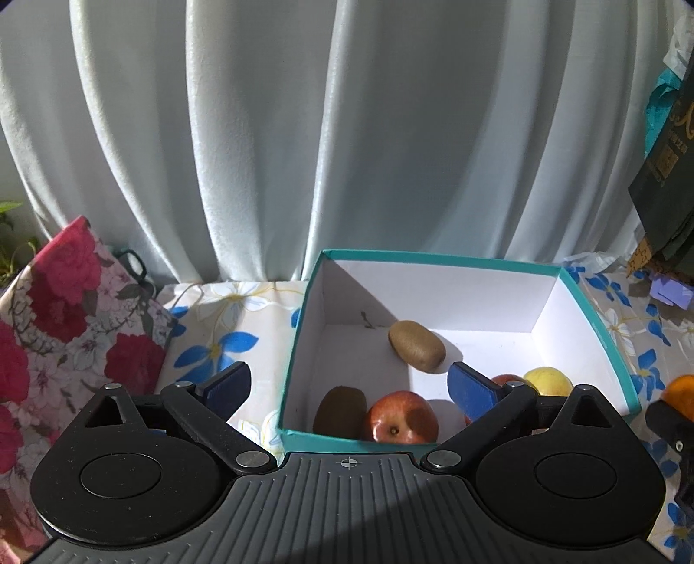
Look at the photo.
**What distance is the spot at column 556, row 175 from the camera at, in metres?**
roughly 0.412 m

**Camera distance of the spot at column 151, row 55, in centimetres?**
roughly 25.2 cm

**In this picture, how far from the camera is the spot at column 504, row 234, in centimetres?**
roughly 49.1 cm

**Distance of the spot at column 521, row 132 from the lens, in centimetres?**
roughly 37.0 cm

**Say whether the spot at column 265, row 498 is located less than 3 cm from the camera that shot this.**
no

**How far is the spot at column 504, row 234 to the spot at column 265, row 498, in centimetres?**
roughly 53.6 cm

